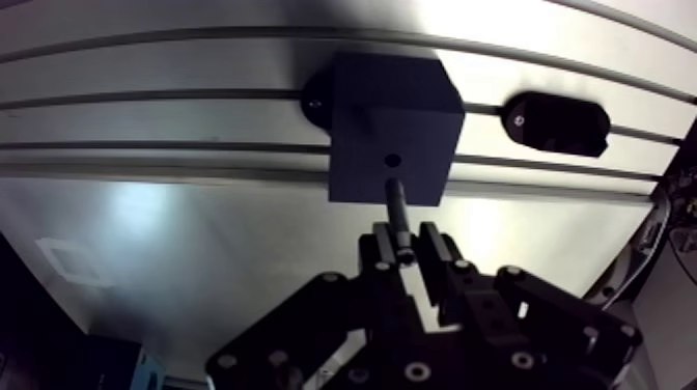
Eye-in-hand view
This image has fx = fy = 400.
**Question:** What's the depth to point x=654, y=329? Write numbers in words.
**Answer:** one thousand eight hundred seventy-six millimetres

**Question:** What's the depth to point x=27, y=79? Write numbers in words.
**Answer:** two hundred sixty-two millimetres

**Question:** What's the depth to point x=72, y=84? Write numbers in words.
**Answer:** two hundred seventy millimetres

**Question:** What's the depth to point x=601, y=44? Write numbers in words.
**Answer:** two hundred thirty-three millimetres

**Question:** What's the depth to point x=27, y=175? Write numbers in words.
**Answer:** three hundred twenty-eight millimetres

